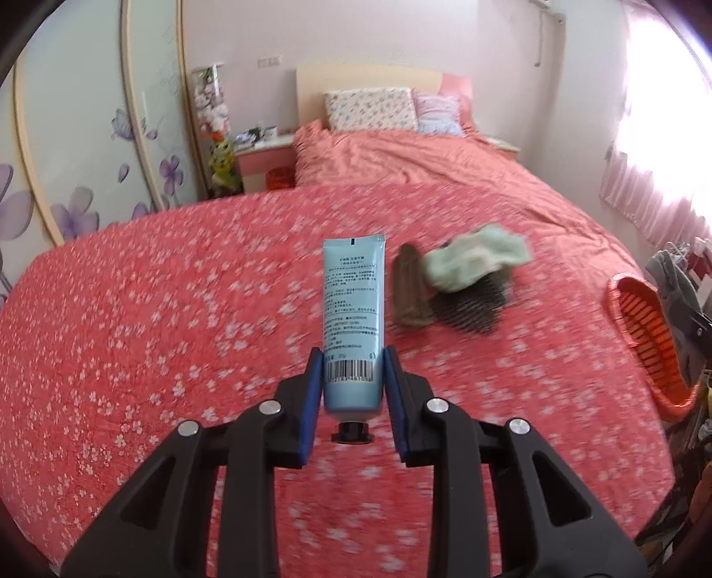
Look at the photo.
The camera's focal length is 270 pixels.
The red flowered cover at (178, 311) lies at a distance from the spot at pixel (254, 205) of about 9 inches.
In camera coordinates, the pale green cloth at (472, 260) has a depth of 9 inches.
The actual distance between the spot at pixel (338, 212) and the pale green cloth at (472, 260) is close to 8 inches.
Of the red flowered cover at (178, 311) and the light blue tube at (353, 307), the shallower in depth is the light blue tube.
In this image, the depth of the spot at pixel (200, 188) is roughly 74 inches.
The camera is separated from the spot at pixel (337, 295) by 5 inches.
